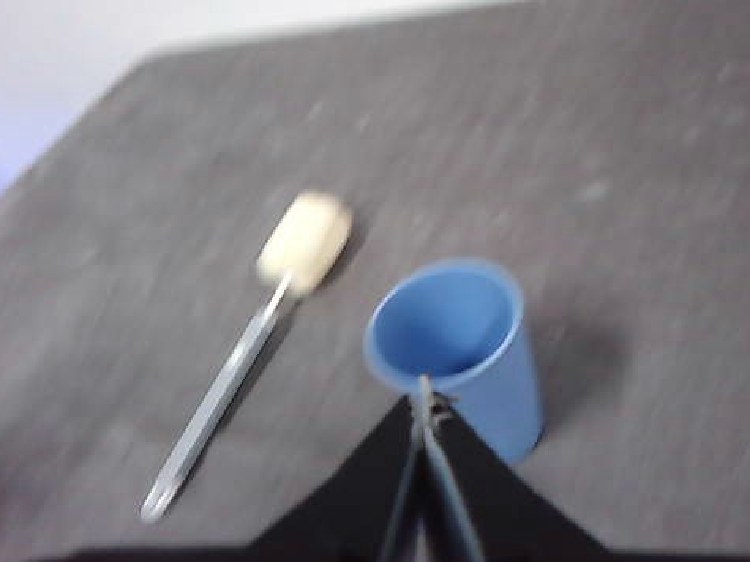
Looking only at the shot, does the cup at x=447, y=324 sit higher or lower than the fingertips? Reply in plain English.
In the shot, the cup at x=447, y=324 appears higher than the fingertips.
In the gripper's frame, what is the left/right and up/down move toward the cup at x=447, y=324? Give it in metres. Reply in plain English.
The sideways and vertical offset from the gripper's axis to the cup at x=447, y=324 is 0.015 m right and 0.105 m down.
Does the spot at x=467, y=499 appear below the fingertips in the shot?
Yes.
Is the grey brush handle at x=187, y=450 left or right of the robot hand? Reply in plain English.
Relative to my fingers, the grey brush handle at x=187, y=450 is on my left.
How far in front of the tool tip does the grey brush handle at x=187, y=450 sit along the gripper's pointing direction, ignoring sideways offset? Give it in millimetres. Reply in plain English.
Along where the gripper points, the separation between its tips and the grey brush handle at x=187, y=450 is 308 mm.
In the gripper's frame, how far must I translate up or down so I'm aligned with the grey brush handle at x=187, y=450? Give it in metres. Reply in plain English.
The up/down offset of the grey brush handle at x=187, y=450 from the tool axis, in the gripper's own frame, is 0.224 m down.
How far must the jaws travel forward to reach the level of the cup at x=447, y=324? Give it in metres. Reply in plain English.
The along-axis distance from the fingertips to the cup at x=447, y=324 works out to 0.262 m.
